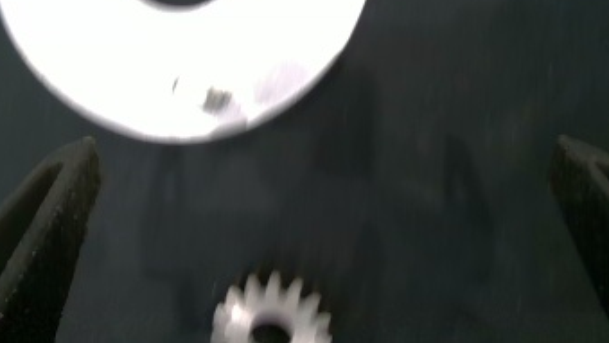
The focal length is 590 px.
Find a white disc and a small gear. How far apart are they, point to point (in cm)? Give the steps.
White disc: at (176, 72), depth: about 20.6 cm
Small gear: at (255, 307), depth: about 20.9 cm
Offset across the image: about 8.8 cm
Depth offset = 20.9 - 20.6 = 0.3 cm
Straight-line distance = sqrt(offset across the image^2 + depth offset^2) = sqrt(8.8^2 + 0.3^2) = 8.8 cm
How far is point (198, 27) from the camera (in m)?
0.202
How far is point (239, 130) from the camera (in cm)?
21.5
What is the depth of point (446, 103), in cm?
20.9
